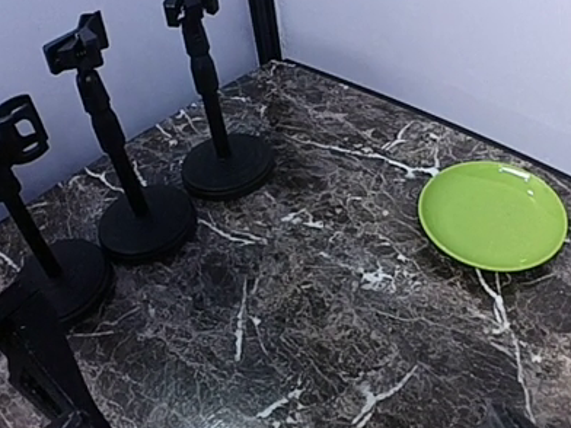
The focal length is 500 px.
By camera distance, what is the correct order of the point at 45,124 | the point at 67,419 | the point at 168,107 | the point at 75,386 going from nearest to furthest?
the point at 67,419 → the point at 75,386 → the point at 45,124 → the point at 168,107

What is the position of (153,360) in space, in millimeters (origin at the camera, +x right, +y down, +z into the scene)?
(-112, 126, 406)

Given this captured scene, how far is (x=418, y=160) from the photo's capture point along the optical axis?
1.808 ft

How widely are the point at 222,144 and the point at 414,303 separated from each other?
27.7 centimetres

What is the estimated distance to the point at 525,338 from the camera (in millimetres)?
373

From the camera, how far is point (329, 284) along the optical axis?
444 millimetres

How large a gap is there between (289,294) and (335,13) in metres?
0.429

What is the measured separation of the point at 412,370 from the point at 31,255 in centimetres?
39.7

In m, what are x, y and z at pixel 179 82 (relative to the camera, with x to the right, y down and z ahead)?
(-0.162, -0.201, 0.734)

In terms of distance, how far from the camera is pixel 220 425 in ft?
1.168

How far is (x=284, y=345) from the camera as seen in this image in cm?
40.3

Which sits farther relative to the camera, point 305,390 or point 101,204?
point 101,204

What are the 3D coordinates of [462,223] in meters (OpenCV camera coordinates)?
(0.172, 0.010, 0.467)

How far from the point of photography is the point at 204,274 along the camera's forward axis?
47.0 cm

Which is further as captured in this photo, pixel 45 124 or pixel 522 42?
pixel 45 124

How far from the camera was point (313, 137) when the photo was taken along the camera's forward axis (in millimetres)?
608

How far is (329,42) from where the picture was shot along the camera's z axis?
71.7cm

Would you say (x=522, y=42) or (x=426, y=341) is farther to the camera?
(x=522, y=42)

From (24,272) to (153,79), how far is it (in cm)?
35.2

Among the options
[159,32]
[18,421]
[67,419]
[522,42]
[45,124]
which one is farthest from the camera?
[159,32]

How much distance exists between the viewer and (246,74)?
0.748m

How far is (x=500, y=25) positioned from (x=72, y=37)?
43.9cm

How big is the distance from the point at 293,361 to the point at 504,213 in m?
0.254
